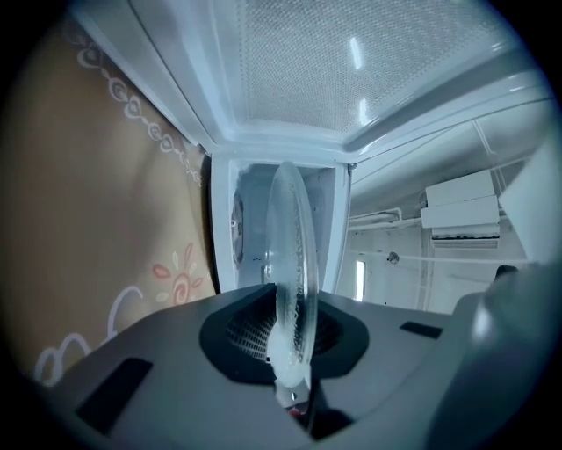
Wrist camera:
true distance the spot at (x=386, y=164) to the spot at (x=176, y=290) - 173.1 cm.
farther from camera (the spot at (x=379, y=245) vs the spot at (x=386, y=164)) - The spot at (x=379, y=245).
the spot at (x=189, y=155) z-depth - 13.9 cm.
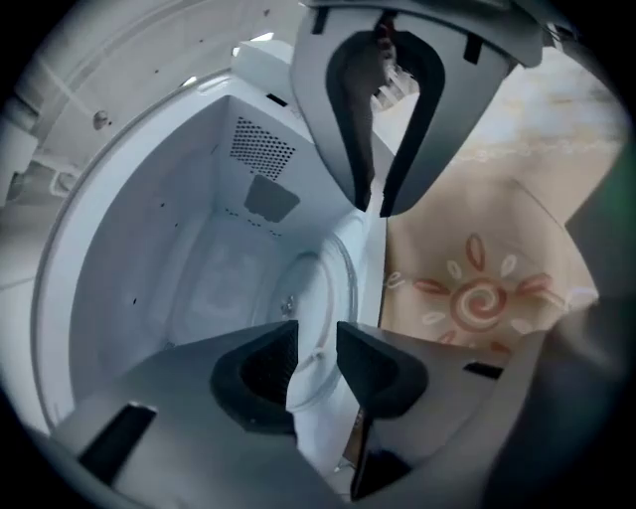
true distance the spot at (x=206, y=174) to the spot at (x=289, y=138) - 12.0 cm.
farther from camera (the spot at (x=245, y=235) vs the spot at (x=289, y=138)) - The spot at (x=245, y=235).
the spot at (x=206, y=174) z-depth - 15.1 cm.
